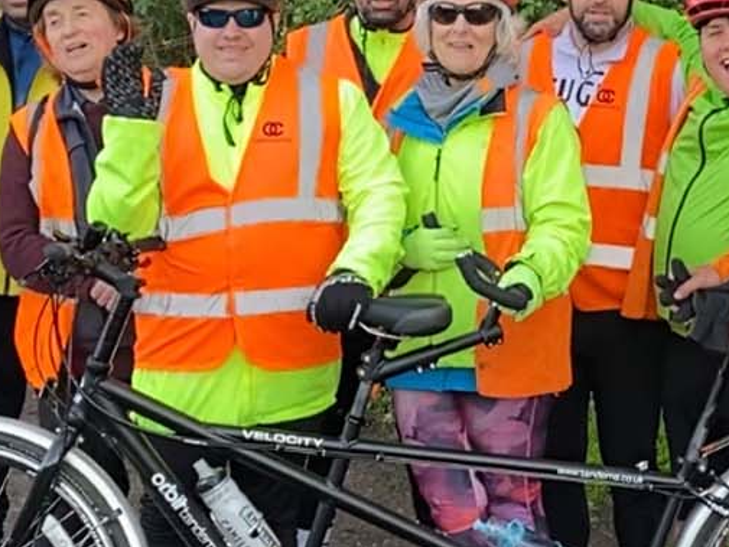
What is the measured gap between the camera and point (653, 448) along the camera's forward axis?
4893 mm

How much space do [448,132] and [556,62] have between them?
684mm

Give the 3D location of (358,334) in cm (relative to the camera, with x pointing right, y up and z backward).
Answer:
(-1, -15, -442)

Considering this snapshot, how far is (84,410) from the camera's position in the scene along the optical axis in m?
4.22

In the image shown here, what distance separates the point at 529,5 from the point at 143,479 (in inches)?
139

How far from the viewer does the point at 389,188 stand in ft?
14.0

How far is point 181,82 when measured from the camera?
4.39 meters

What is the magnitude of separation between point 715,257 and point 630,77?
0.59 meters

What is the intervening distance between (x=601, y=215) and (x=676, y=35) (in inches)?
37.1

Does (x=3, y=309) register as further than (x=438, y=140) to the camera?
Yes

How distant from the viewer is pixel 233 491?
4273mm

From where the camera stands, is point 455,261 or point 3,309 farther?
point 3,309

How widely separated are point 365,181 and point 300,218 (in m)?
0.18

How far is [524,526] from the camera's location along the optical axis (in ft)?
14.3

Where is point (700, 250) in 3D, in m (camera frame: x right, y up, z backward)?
(0.89, 0.06, -4.60)

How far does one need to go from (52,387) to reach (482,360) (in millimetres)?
1134

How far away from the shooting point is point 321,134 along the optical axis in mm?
4329

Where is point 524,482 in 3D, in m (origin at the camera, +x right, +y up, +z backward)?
(0.41, -0.53, -4.48)

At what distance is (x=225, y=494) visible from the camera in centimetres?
427

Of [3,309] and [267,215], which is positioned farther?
[3,309]

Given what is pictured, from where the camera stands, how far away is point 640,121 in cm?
478
